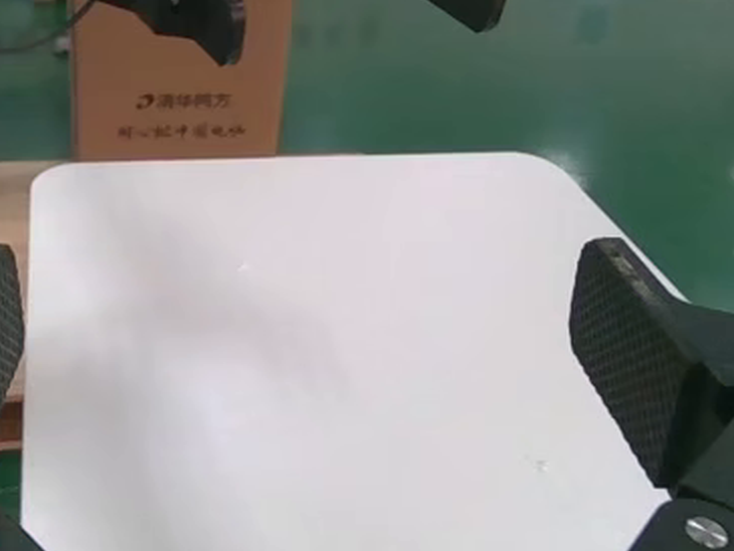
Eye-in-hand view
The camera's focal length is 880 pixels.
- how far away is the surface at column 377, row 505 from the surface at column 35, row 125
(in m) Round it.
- 2.36 metres
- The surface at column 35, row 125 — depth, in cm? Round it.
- 263 centimetres
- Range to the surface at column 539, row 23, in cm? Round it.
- 366 centimetres
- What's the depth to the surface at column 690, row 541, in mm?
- 85 millimetres
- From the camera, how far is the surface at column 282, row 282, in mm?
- 798 millimetres
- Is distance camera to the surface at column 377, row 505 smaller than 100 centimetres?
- yes
